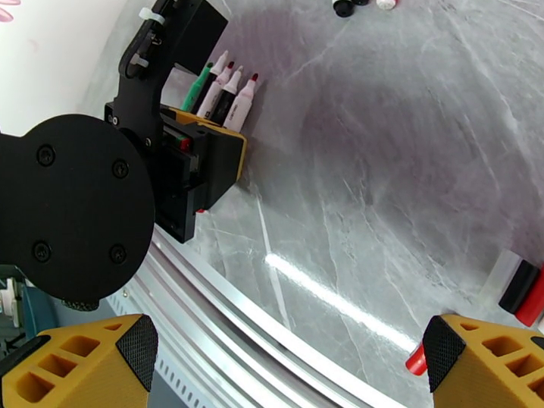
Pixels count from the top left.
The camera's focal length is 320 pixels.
(1) Teleop question: on the wrist feed, do I drive up or down to aim at the red cap seen at (414,361)?
Solution: down
(2) how far is the red cap seen at (414,361) off the gripper centerline, left or right (millimeters)? No need to be exact.
Solution: right 77 mm
(3) How far forward, along the gripper's axis, is the red cap seen at (414,361) from the tips of the jaws (millimeters)? No need to be exact.
Solution: 36 mm
